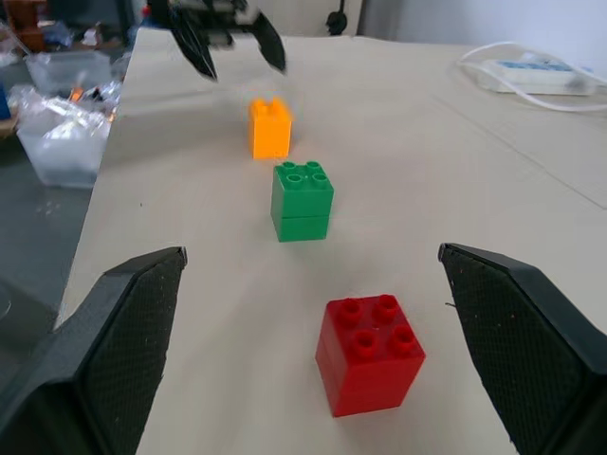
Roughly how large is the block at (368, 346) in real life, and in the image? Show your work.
Physical span: about 4.7 cm
Endpoints: (361, 298), (379, 409)
Apparent span = sqrt((379 - 361)^2 + (409 - 298)^2) = 112 px
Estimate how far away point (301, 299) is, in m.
0.20
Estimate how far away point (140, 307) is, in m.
0.07
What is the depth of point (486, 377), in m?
0.08
